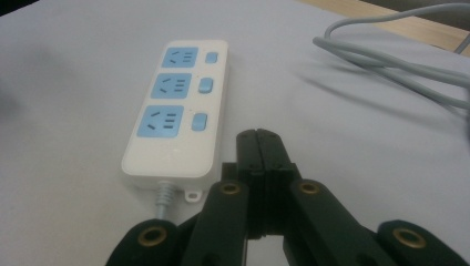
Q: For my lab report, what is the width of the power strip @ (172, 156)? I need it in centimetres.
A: 7.4 cm
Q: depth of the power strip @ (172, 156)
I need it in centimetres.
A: 18.3 cm
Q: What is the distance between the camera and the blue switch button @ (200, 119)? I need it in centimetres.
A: 20.3 cm
